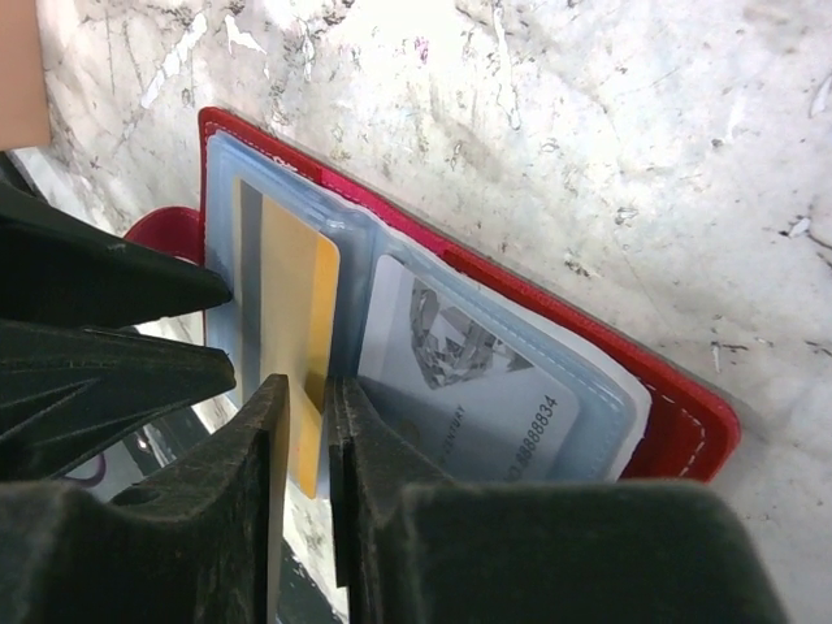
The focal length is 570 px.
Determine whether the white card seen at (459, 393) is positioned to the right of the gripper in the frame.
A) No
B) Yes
B)

